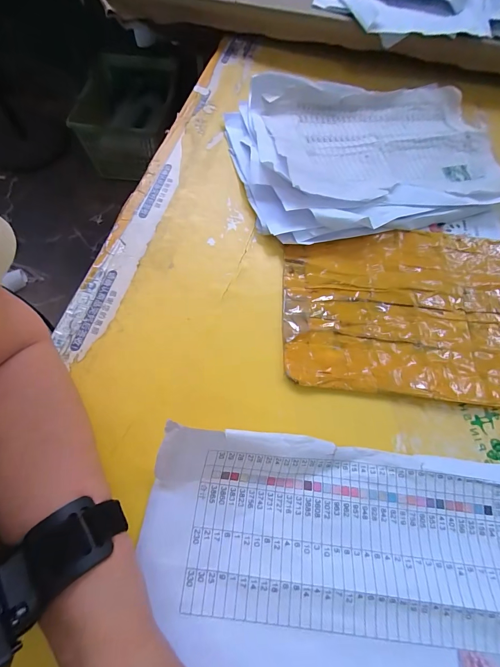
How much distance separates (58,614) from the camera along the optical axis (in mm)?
164

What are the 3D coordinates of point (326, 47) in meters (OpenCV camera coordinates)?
(0.118, -0.448, 0.495)

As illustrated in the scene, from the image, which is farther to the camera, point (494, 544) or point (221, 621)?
point (494, 544)

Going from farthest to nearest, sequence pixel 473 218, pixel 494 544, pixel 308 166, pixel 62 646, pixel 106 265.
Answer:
pixel 473 218 > pixel 308 166 > pixel 106 265 > pixel 494 544 > pixel 62 646

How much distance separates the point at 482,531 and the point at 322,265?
260 millimetres

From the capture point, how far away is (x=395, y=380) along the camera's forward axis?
29.6 centimetres

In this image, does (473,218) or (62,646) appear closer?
(62,646)

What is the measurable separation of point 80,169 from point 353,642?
5.106 ft

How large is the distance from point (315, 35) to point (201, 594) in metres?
0.69

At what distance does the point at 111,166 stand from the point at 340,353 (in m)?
1.19

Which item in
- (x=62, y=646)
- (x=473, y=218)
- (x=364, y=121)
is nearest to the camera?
(x=62, y=646)

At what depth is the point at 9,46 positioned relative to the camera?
1.10m

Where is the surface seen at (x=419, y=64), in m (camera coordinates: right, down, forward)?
(0.265, -0.423, 0.504)

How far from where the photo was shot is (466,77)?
0.51 meters

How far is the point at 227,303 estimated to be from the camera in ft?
1.05

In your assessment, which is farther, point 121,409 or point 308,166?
point 308,166

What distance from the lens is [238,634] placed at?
0.706 feet

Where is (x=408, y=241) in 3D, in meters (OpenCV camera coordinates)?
(0.181, -0.107, 0.373)

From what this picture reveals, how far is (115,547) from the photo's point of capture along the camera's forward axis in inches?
7.04

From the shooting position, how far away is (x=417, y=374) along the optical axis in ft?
0.99

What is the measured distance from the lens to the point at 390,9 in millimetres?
457

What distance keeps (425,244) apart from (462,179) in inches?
4.62

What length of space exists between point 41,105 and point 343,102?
4.646 feet
